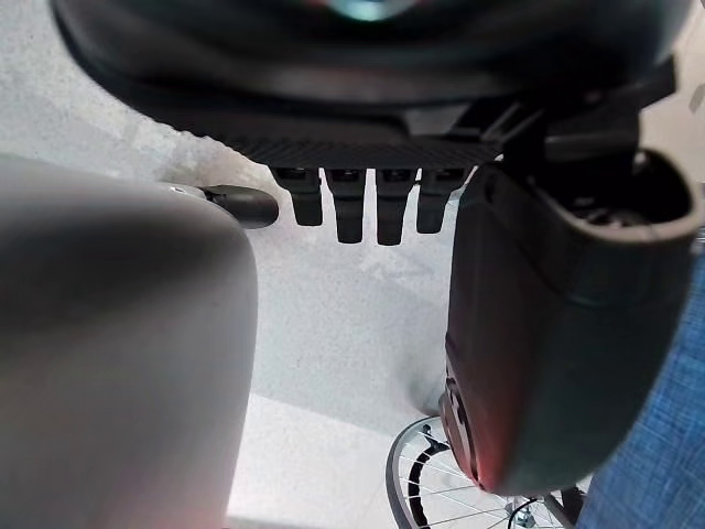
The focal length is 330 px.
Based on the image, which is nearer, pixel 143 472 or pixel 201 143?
pixel 143 472

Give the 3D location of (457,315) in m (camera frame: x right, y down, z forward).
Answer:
(0.026, 0.011, 0.096)

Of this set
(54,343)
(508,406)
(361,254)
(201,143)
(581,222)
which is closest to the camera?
(581,222)

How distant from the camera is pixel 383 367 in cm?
75.0

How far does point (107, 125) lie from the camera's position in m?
0.520

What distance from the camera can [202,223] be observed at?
0.354 ft

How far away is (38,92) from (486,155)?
718 mm

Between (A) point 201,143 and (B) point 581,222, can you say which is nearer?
(B) point 581,222

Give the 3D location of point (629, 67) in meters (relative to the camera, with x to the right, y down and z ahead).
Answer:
(0.044, -0.035, 0.056)

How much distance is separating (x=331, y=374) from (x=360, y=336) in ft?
0.342

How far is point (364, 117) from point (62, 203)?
76 millimetres

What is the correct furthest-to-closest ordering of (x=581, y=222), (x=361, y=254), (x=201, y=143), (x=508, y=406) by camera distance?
1. (x=361, y=254)
2. (x=201, y=143)
3. (x=508, y=406)
4. (x=581, y=222)

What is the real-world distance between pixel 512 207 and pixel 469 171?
0.027 metres

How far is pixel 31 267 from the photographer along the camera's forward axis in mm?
115

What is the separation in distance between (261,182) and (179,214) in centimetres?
55.2

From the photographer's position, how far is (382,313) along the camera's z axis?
0.722 m

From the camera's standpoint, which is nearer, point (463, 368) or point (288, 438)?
point (463, 368)

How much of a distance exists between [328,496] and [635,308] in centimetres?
89.6

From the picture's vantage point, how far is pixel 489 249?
0.080m

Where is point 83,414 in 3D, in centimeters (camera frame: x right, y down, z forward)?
(-5.2, 2.5, 6.1)

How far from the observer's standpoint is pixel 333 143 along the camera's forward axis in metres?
0.074

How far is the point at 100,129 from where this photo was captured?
0.519 m

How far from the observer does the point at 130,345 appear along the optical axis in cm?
13.3
